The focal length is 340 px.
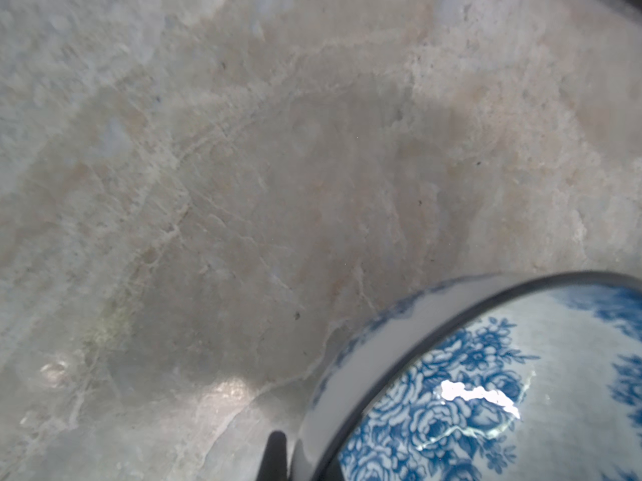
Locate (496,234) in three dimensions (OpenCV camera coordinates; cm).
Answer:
(7.3, -0.2, 14.8)

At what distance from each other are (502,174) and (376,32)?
7.3 centimetres

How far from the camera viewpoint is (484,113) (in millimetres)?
137

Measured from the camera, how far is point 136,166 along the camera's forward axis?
0.10 m

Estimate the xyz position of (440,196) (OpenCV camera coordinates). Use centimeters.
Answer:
(4.6, -1.5, 13.6)

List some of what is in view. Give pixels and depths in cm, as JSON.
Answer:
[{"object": "blue-floral bowl", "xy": [500, 417], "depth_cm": 12.6}]

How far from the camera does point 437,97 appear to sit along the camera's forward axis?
129 millimetres

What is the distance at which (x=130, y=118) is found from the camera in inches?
3.76

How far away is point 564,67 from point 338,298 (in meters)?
0.13

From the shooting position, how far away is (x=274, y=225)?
0.11 m

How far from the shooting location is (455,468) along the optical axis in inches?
5.03

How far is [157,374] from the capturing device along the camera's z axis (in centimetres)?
10.7

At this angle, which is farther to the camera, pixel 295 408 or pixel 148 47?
pixel 295 408

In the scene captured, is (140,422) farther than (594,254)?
No

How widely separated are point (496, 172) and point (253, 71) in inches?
4.00

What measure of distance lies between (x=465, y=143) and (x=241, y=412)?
12.7 cm

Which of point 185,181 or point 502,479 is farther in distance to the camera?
point 502,479

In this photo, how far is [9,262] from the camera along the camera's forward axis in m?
0.09
